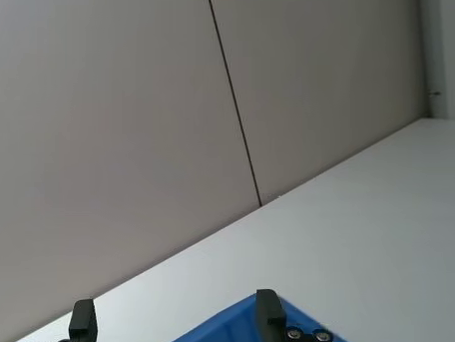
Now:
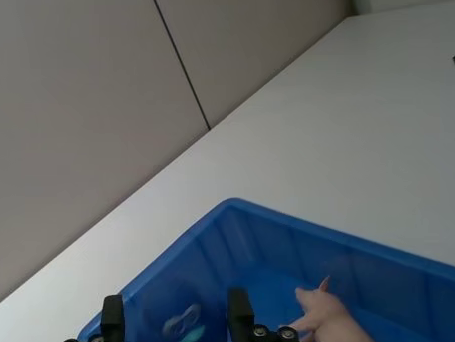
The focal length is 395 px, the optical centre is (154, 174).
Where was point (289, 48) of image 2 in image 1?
[355, 140]
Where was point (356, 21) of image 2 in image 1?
[431, 124]
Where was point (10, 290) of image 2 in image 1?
[43, 324]
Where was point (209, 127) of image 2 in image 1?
[260, 203]
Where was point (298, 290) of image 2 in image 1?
out of view
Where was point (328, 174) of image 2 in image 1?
[372, 282]
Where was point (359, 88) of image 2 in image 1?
[421, 197]
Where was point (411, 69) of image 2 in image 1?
out of view
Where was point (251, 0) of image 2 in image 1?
[323, 90]
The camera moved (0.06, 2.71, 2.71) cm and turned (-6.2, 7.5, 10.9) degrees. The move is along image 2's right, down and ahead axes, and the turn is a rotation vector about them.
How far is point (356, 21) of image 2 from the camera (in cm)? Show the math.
Same point in image 1: (431, 124)
Lens distortion: small
Without the rotation = (431, 124) rotated by (6.2, -7.5, -10.9) degrees = (349, 41)
Disparity in y = 41 - 21 = 20 px
Pixels from centre = 41 - 174 = -133 px
Depth = (focal length * move down - pixels from centre * move ahead) / disparity = (395 * 2.71 - (-133) * 2.71) / 20 = (1070.45 - (-360.43)) / 20 = 1430.88 / 20 = 71.5 cm
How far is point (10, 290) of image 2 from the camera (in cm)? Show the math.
Same point in image 1: (43, 324)
Lens distortion: small
Without the rotation = (43, 324) rotated by (6.2, -7.5, -10.9) degrees = (18, 305)
Disparity in y = 305 - 290 = 15 px
Pixels from centre = 305 - 174 = 131 px
Depth = (focal length * move down - pixels from centre * move ahead) / disparity = (395 * 2.71 - 131 * 2.71) / 15 = (1070.45 - 355.01) / 15 = 715.44 / 15 = 47.7 cm
